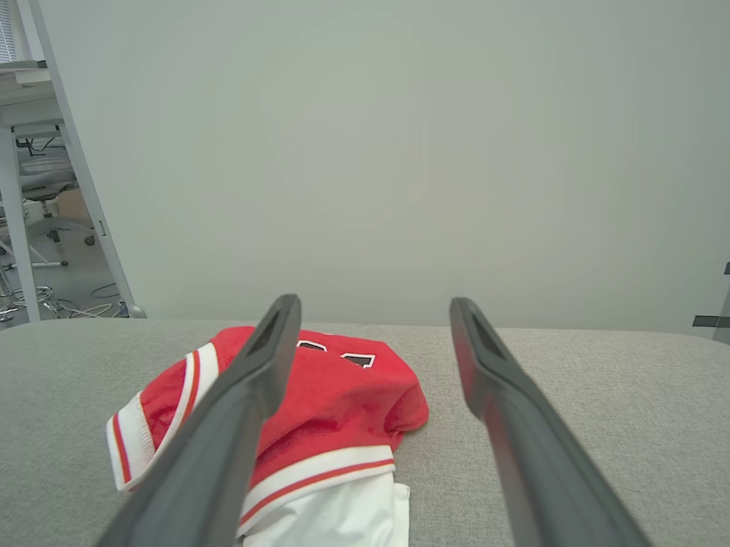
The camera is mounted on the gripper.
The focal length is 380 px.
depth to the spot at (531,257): 0.620 meters.
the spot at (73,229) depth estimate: 2.479 meters.
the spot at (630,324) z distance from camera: 0.623 meters.
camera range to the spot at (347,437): 0.237 meters.
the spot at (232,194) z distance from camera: 0.708 meters.
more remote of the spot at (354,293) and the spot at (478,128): The spot at (354,293).
